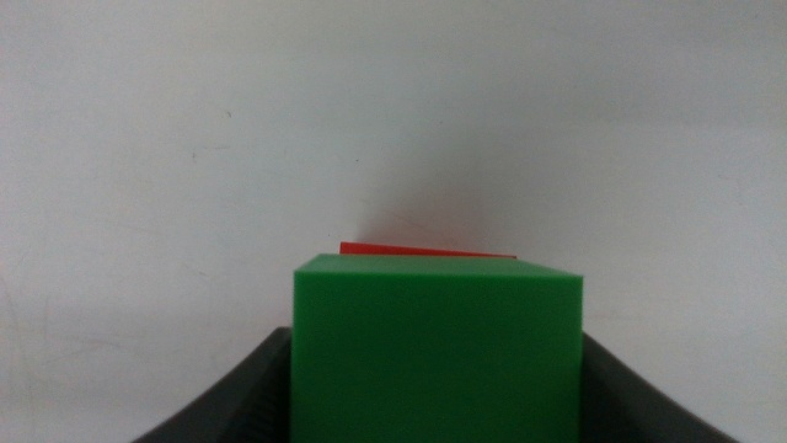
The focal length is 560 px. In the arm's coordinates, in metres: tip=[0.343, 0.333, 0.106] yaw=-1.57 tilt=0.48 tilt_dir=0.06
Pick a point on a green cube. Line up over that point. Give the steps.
Green cube: at (437, 348)
Going straight down, the gripper lands at: (424, 368)
Offset right in the image ≈ 0.002 m
Offset up in the image ≈ 0.005 m
Image right, in the arm's axes = (cos(yaw), sin(yaw)) = (cos(-1.57), sin(-1.57)) = (0.001, -1.000)
Image up, in the arm's axes = (-sin(yaw), cos(yaw)) = (1.000, 0.001)
Move = offset right * image right + offset up * image up = 0.002 * (0.001, -1.000) + 0.005 * (1.000, 0.001) = (0.005, -0.002) m
Target = tip + move = (0.343, 0.333) + (0.005, -0.002) = (0.348, 0.331) m
Length of the move = sqrt(0.005^2 + (-0.002)^2) = 0.005 m
Lined up before the move (within 0.02 m)? 0.005 < 0.02, so yes
